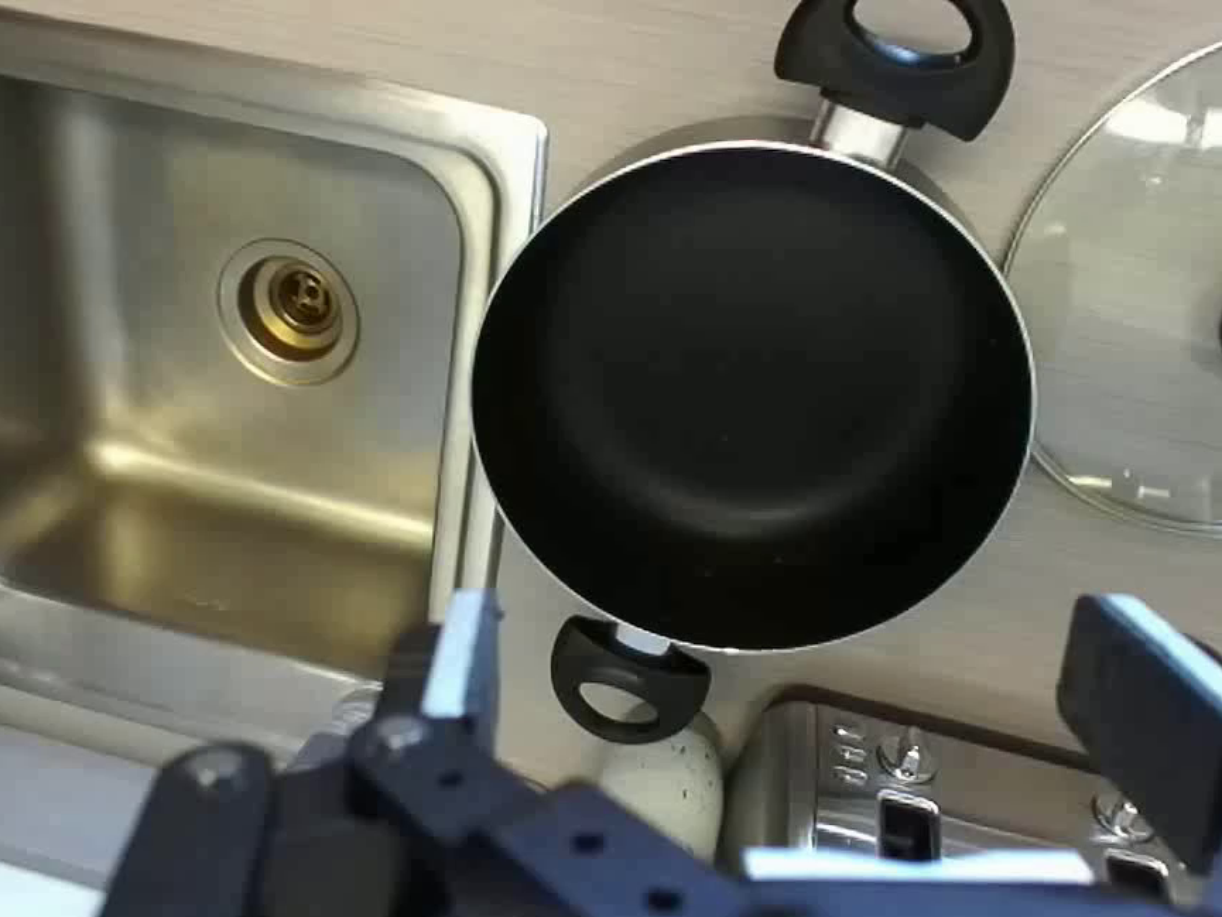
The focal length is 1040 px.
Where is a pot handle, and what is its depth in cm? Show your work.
Pixel: (910, 86)
Endpoints: (774, 69), (1010, 69)
Span in the image = 1010 - 774 = 236 px
Actual span ≈ 8.2 cm
Distance = focal length * actual span / span in the image = 1040 * 8.2 / 236 = 36.1 cm
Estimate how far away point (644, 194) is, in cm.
50.5
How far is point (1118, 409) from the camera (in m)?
0.530
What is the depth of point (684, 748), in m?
0.631
